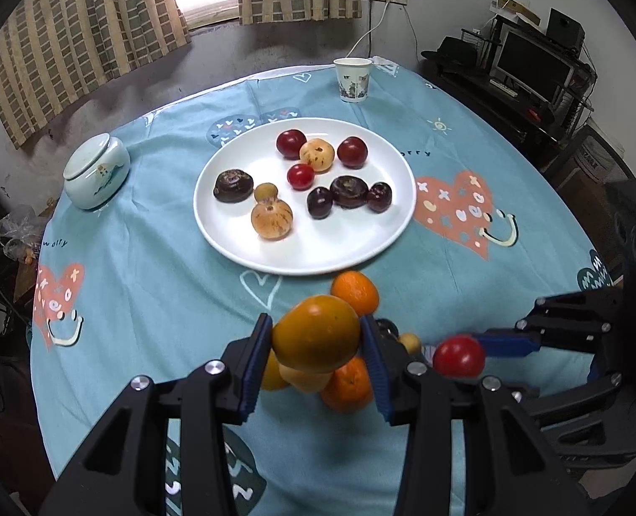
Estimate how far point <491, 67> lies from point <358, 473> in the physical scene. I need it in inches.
It's about 69.6 inches.
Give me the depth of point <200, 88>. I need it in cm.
Roughly 79.7 centimetres from the viewpoint.
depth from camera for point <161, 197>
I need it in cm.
It's roughly 30.7 centimetres from the lens.
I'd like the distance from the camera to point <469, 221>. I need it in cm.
The depth is 28.4 centimetres.
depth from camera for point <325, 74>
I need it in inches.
Roughly 18.8 inches from the viewpoint.
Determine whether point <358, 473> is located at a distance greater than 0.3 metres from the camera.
No.
